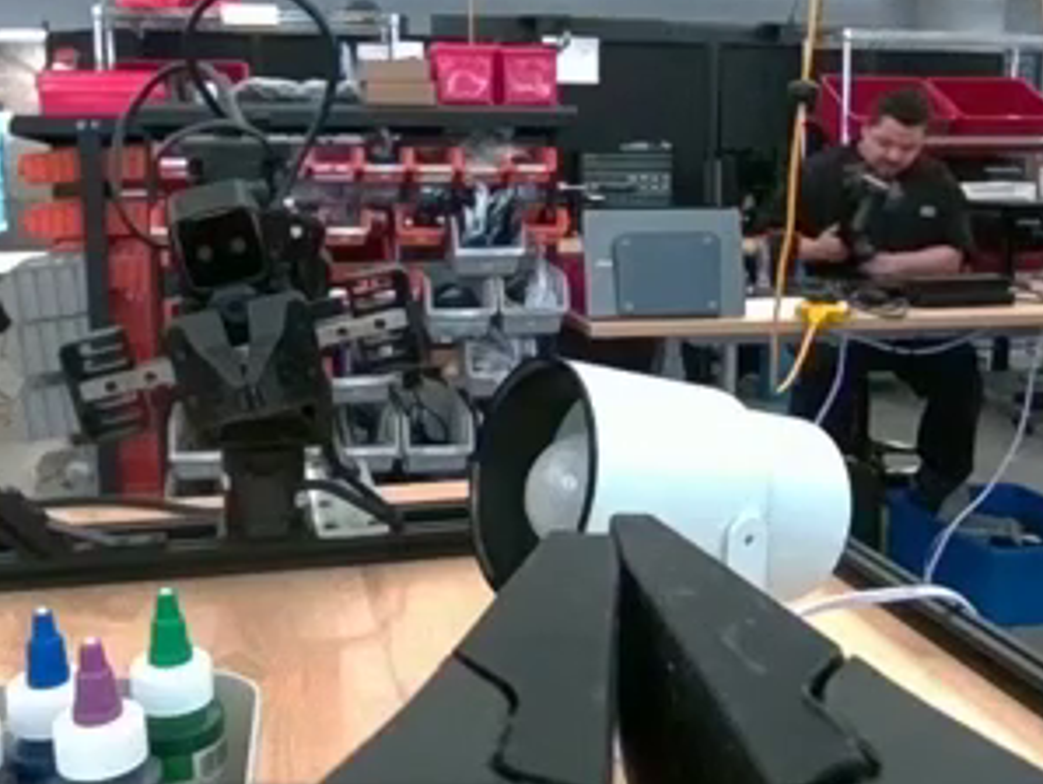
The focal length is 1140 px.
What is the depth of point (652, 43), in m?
4.904
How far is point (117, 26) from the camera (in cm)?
322.7
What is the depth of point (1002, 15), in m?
5.454
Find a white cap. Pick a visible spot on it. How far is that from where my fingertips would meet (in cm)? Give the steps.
Where the fingertips would meet: pixel (611, 555), depth ≈ 10.9 cm
White cap: pixel (99, 747), depth ≈ 33.1 cm
Ahead = object depth − fingertip depth = 33.1 − 10.9 = 22.2 cm
Right of the fingertips ≈ -12.8 cm
Down from the fingertips ≈ 9.4 cm
Total distance = √(ahead² + right² + down²) = √(22.2² + (-12.8)² + 9.4²) = 27.3 cm
